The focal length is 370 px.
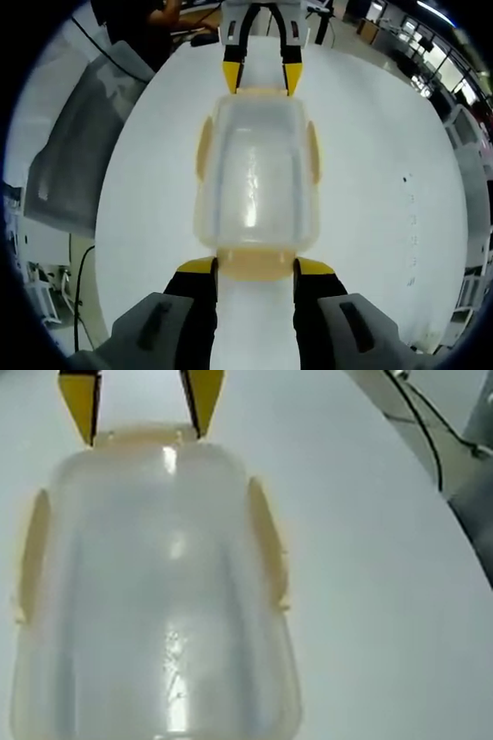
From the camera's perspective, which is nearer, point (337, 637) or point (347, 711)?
point (347, 711)

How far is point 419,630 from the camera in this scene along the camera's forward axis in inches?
9.56

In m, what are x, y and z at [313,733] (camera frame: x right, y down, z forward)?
(0.041, 0.096, 0.188)

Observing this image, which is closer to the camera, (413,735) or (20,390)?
(413,735)

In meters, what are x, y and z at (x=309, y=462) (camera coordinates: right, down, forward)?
(0.062, -0.087, 0.339)

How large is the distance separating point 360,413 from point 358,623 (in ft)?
0.992

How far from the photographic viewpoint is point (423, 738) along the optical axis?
0.194m

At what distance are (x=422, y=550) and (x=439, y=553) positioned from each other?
0.020m

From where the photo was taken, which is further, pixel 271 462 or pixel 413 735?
pixel 271 462

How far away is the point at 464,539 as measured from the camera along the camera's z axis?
317 mm

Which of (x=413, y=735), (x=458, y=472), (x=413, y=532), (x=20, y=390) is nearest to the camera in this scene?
(x=413, y=735)

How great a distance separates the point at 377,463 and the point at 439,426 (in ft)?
8.434

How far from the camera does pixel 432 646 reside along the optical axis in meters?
0.237

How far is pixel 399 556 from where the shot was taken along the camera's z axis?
282 millimetres

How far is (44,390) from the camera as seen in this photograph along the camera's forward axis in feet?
1.282

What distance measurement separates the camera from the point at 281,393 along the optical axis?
42.6 centimetres

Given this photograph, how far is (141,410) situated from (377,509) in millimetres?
254

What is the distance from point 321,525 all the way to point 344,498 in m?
0.045

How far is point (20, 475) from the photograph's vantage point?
0.283 meters

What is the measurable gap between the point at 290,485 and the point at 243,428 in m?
0.090

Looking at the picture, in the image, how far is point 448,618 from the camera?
0.254 m

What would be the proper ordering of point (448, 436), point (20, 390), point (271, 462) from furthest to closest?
point (448, 436) > point (20, 390) > point (271, 462)

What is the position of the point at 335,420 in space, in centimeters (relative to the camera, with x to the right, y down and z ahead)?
(10.9, -15.6, 40.4)
